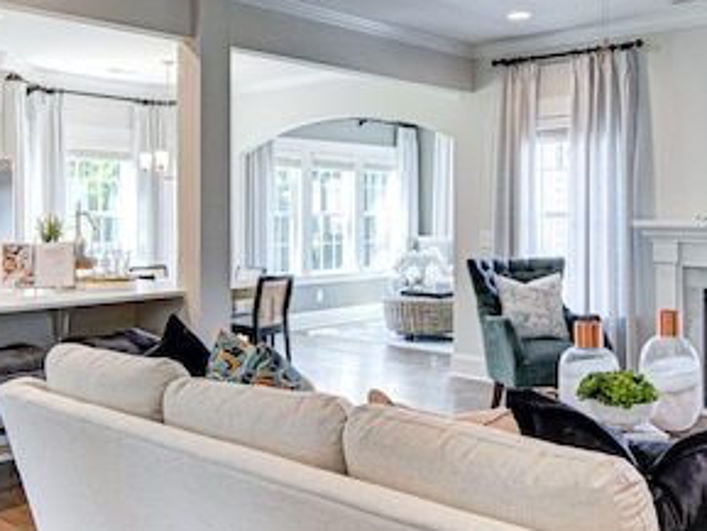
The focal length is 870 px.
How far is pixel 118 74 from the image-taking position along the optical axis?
26.4 feet

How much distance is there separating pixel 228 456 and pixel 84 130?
268 inches

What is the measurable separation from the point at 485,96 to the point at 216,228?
3.08 meters

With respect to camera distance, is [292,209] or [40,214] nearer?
[40,214]

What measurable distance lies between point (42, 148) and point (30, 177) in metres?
0.29

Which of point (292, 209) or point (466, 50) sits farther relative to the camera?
point (292, 209)

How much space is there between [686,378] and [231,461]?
2.45 m

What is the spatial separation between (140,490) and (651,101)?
5.01 m

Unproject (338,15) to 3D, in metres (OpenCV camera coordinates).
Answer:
(-0.10, -1.70, 5.80)

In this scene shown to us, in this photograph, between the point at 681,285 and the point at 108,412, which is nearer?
the point at 108,412

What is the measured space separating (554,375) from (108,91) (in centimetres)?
522

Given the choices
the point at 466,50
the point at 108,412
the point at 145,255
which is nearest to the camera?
the point at 108,412

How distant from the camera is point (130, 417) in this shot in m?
2.38

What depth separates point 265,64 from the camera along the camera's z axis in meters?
7.97

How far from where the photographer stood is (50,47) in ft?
22.3

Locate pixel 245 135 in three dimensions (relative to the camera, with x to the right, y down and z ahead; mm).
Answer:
(-1198, -1441, 9474)

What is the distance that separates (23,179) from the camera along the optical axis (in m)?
7.60

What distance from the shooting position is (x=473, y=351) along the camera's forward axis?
7.27 m

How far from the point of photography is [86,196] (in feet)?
27.4

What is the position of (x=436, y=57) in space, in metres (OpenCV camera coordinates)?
(0.65, -1.65, 6.79)

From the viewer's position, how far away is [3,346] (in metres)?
4.51

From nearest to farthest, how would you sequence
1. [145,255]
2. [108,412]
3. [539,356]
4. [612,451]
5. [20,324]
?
[612,451]
[108,412]
[20,324]
[539,356]
[145,255]

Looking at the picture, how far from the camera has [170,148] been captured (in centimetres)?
892
